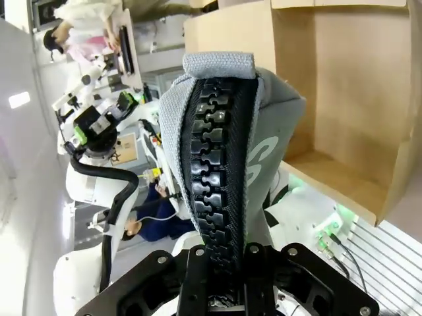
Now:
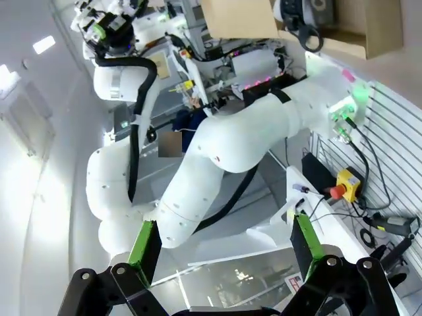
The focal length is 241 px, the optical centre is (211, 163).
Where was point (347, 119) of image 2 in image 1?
[331, 235]
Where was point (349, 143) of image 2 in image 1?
[331, 258]
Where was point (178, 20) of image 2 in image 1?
[153, 105]
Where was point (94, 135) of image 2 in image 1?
[54, 206]
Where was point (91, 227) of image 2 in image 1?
[46, 302]
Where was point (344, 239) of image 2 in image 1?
out of view
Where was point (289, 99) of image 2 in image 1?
[277, 222]
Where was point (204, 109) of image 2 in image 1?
[170, 199]
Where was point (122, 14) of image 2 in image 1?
[107, 114]
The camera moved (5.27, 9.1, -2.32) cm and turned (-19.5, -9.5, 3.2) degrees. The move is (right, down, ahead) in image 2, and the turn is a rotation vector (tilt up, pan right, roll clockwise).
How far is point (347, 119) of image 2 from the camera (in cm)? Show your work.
Match in image 1: (331, 235)
Lens distortion: too large to triangulate
Depth by eye ~ 51.9 cm
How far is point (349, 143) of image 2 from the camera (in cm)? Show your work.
Match in image 1: (331, 258)
Lens distortion: too large to triangulate
Depth by eye ~ 53.4 cm
